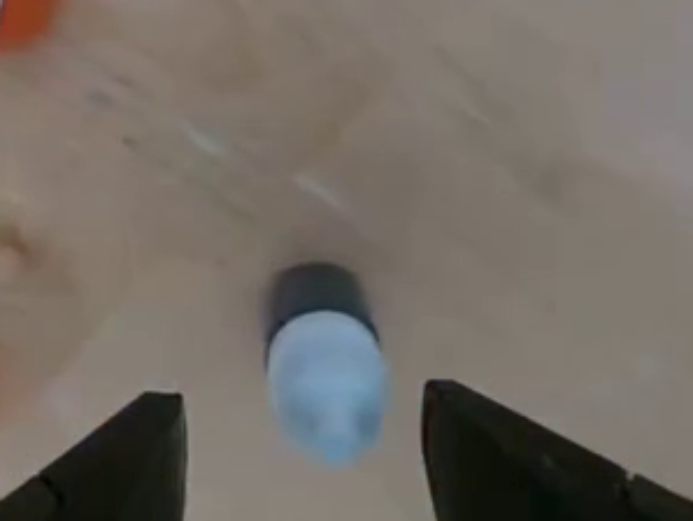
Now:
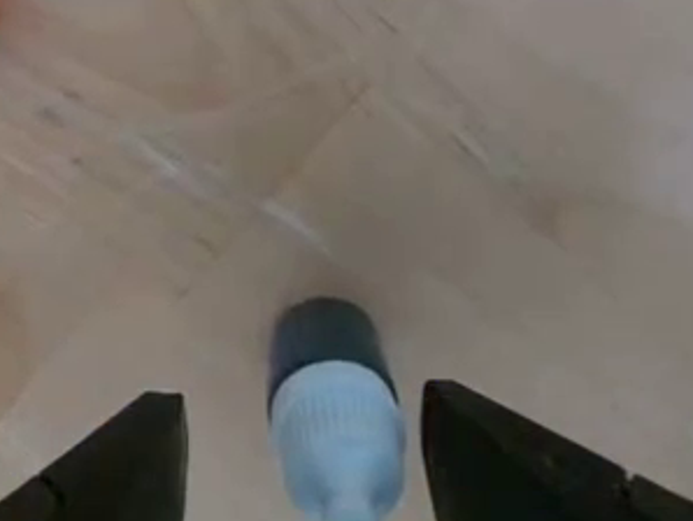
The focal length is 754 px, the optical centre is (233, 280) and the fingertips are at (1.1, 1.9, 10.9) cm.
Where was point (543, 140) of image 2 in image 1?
[542, 116]
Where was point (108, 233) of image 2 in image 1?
[153, 207]
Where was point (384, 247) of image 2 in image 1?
[401, 216]
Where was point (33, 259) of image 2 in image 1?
[85, 231]
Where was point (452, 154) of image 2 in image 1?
[462, 130]
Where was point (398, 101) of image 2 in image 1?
[414, 82]
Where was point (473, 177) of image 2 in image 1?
[480, 151]
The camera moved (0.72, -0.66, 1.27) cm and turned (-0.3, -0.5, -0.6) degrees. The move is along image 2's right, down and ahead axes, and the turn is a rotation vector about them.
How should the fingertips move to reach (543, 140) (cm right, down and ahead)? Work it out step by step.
Match in image 1: (542, 116)
Lens distortion: small
With the camera's turn undone = (542, 116) rotated by (0.3, 0.5, 0.6) degrees = (552, 115)
Shift in y = 115 - 140 = -25 px
Pixels from centre = 115 - 280 = -165 px
Depth = (focal length × move down - pixels from centre × move ahead) / shift = (754 × (-0.66) - (-165) × 1.27) / (-25) = (-497.64 - (-209.55)) / (-25) = -288.09 / (-25) = 11.5 cm
Right of the camera = (x - centre x) × depth / focal length = (543 - 233) × 11.5 / 754 = 4.7 cm
Down from the camera = (y - centre y) × depth / focal length = (140 - 280) × 11.5 / 754 = -2.1 cm
From the fingertips = (right, down, depth) - fingertips = (4.7, -2.1, 11.5) - (1.1, 1.9, 10.9) = (3.6, -4.0, 0.6) cm
If I closed now, would that point be between the fingertips? no
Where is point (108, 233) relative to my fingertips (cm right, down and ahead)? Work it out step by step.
Match in image 1: (153, 207)
Lens distortion: small
With the camera's turn undone = (153, 207) rotated by (0.3, 0.5, 0.6) degrees = (160, 202)
Shift in x = 160 - 108 = 52 px
Pixels from centre = 160 - 233 = -73 px
Depth = (focal length × move right - pixels from centre × move ahead) / shift = (754 × 0.72 - (-73) × 1.27) / 52 = (542.88 - (-92.71)) / 52 = 635.59 / 52 = 12.2 cm
Right of the camera = (x - centre x) × depth / focal length = (108 - 233) × 12.2 / 754 = -2.0 cm
Down from the camera = (y - centre y) × depth / focal length = (233 - 280) × 12.2 / 754 = -0.8 cm
From the fingertips = (right, down, depth) - fingertips = (-2.0, -0.8, 12.2) - (1.1, 1.9, 10.9) = (-3.1, -2.7, 1.3) cm
If I closed now, would that point be between the fingertips? no
